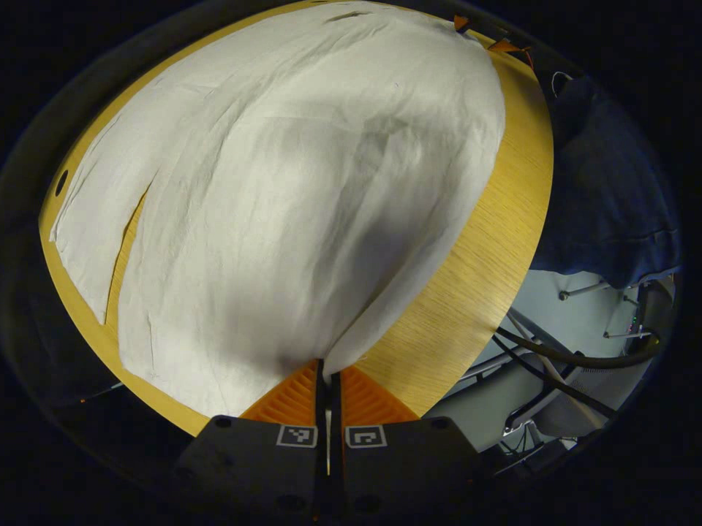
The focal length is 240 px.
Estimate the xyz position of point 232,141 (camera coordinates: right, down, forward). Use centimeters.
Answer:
(-8.3, -10.2, 13.2)

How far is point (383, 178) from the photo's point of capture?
131mm

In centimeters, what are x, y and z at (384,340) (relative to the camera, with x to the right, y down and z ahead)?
(2.1, 5.3, 13.4)

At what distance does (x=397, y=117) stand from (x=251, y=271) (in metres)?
0.154

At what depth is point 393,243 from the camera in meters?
0.134

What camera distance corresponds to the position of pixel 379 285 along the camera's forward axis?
13.5cm

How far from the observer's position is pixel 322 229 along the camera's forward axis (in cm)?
13.4

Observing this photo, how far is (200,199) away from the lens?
0.133 meters

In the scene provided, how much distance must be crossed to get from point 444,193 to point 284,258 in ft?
0.354

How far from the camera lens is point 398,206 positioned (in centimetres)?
13.3

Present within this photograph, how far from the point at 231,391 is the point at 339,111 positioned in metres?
0.248

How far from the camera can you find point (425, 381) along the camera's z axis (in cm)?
13.5

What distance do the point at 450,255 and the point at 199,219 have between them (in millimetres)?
165

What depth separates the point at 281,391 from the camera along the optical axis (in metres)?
0.096

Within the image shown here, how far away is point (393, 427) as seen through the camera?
6.2 centimetres

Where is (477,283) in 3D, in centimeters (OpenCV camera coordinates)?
(8.0, 1.4, 13.3)

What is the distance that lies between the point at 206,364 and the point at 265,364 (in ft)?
0.169

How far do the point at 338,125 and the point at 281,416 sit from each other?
18.9 centimetres
